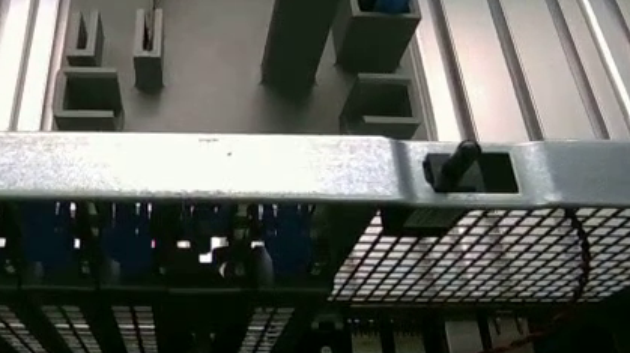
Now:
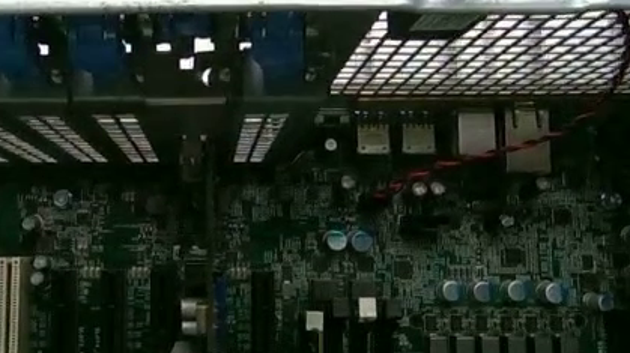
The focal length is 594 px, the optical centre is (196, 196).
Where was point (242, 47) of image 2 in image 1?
[254, 245]
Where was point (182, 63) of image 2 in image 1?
[201, 258]
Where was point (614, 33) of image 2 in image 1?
[571, 240]
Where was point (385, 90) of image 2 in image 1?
[375, 297]
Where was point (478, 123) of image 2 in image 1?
[464, 330]
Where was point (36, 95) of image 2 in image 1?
[66, 283]
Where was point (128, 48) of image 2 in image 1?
[153, 244]
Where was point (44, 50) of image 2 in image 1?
[77, 244]
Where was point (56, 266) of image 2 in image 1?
out of view
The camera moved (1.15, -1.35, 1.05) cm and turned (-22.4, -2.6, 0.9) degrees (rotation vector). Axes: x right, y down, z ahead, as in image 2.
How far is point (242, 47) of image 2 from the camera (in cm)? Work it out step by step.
Same point in image 1: (254, 245)
Lens distortion: small
Without the rotation = (254, 245) rotated by (22.4, 2.6, -0.9) degrees = (284, 5)
Parallax in x = 284 - 242 = 42 px
Pixels from centre = 284 - 196 = 88 px
Depth = (focal length * move right - pixels from centre * move ahead) / parallax = (594 * 1.15 - 88 * 1.05) / 42 = (683.1 - 92.4) / 42 = 590.7 / 42 = 14.1 cm
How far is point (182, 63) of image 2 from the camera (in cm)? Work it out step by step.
Same point in image 1: (201, 258)
Lens distortion: small
Without the rotation = (201, 258) rotated by (22.4, 2.6, -0.9) degrees = (228, 20)
Parallax in x = 228 - 182 = 46 px
Pixels from centre = 228 - 196 = 32 px
Depth = (focal length * move right - pixels from centre * move ahead) / parallax = (594 * 1.15 - 32 * 1.05) / 46 = (683.1 - 33.6) / 46 = 649.5 / 46 = 14.1 cm
